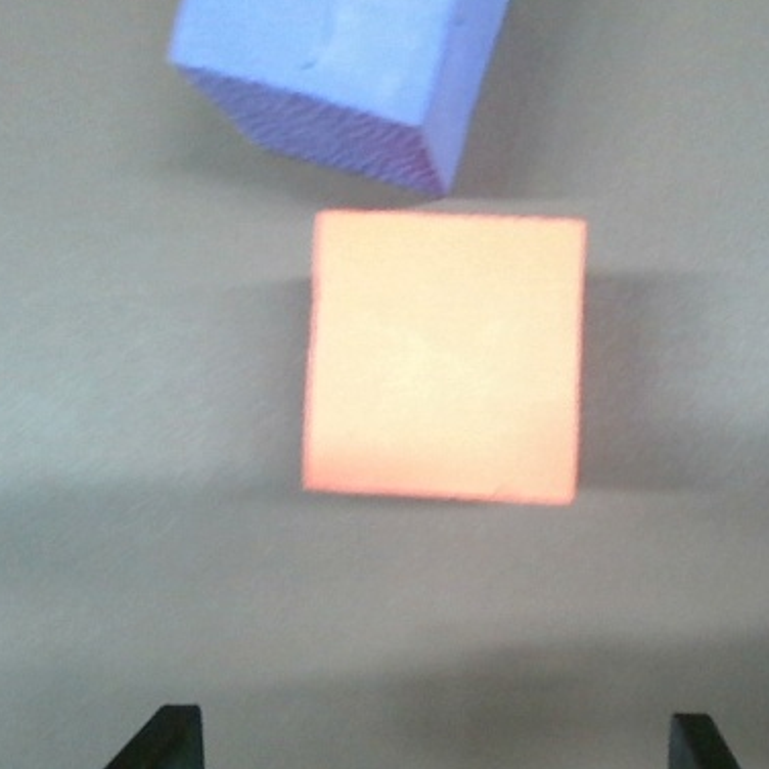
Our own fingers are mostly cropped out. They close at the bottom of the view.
Figure out the three-component gripper-frame offset to the blue block at <346, 60>.
A. 2 cm left, 15 cm down and 2 cm forward
B. 2 cm right, 15 cm up and 2 cm forward
C. 2 cm right, 15 cm down and 2 cm forward
D. 2 cm left, 15 cm up and 2 cm forward
D
How far off is the orange block at <446, 315> from the fingertips in each gripper direction?
A. 0 cm right, 9 cm down and 2 cm forward
B. 0 cm right, 9 cm up and 2 cm forward
B
